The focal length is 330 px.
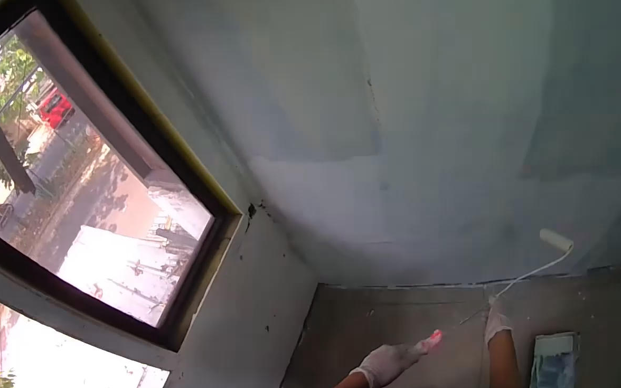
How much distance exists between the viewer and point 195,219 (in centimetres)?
140.0

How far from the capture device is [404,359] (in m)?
0.57

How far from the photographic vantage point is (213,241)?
39.95 inches

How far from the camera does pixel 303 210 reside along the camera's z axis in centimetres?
115.0

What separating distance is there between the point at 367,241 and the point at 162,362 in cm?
94.0

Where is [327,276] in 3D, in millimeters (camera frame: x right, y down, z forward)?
(92, 409, 1586)

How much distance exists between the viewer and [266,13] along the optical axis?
1.854 feet

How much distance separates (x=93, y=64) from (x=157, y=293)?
235.8 cm

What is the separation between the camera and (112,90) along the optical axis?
0.61 metres

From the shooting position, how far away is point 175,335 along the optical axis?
32.49 inches

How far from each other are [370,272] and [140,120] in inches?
49.63

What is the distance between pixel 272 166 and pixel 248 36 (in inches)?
17.34

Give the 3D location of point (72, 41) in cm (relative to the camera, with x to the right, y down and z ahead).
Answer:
(-50.3, -33.7, 50.7)

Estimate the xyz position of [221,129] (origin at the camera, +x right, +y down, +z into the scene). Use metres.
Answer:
(-0.242, -0.178, 0.859)

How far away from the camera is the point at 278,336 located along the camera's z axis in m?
1.34

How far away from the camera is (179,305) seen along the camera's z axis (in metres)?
0.89

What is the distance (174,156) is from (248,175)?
0.919ft
